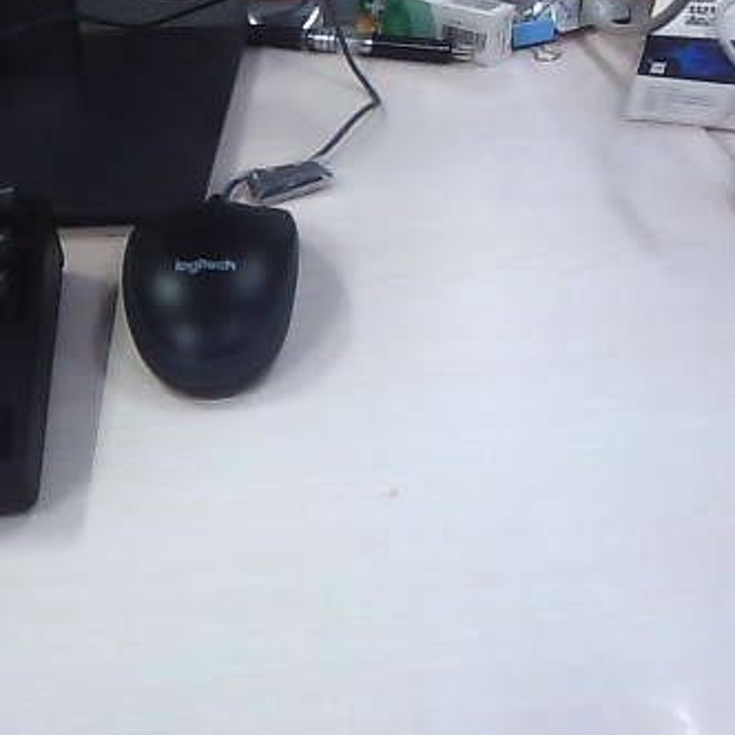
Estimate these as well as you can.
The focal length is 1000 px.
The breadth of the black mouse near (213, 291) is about 57 millimeters.
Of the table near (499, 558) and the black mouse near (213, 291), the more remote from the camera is the black mouse.
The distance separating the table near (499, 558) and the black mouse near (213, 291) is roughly 122 millimeters.
